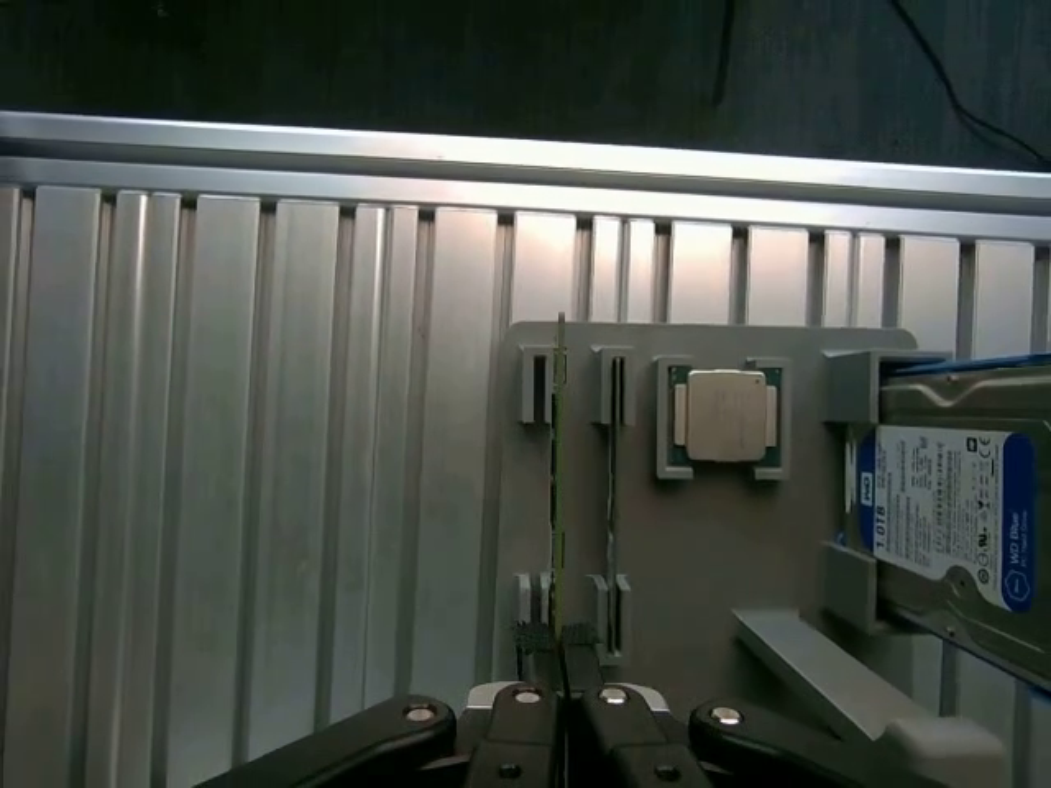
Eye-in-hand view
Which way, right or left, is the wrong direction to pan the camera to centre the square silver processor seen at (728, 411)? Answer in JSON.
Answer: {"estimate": "left"}
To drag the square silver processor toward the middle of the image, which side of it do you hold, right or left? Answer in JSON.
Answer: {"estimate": "left"}
